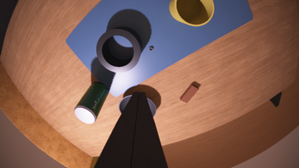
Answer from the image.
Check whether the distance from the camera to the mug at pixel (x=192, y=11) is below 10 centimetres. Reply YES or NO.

NO

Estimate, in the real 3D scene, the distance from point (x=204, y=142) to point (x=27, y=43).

It's about 222.6 centimetres.

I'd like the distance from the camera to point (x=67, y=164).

That's 52.9 centimetres.

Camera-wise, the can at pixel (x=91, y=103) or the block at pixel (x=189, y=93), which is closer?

The can, it seems.

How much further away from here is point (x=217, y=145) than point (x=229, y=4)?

Something like 156.0 centimetres.

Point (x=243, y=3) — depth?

Depth: 21.4 centimetres.

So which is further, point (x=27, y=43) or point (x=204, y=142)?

That would be point (x=204, y=142).

